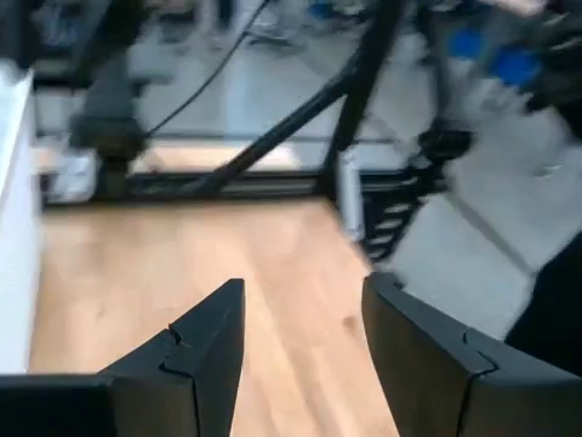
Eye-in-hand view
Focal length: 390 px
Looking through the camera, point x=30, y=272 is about 15 in away.
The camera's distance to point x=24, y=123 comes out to 13 in.
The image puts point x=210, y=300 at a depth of 3 in.
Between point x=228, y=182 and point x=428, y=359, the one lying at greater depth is point x=228, y=182.
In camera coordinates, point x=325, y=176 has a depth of 28 in.
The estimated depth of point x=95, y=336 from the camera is 16 in.
